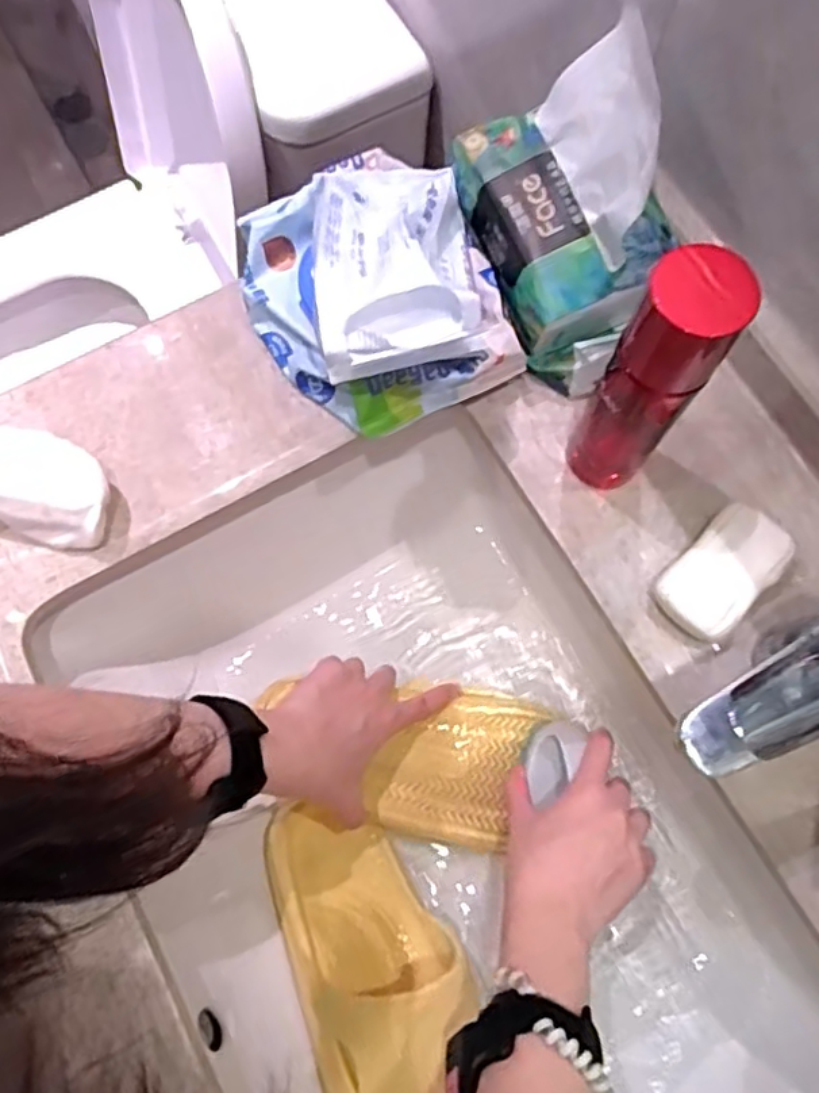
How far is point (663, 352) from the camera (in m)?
0.378
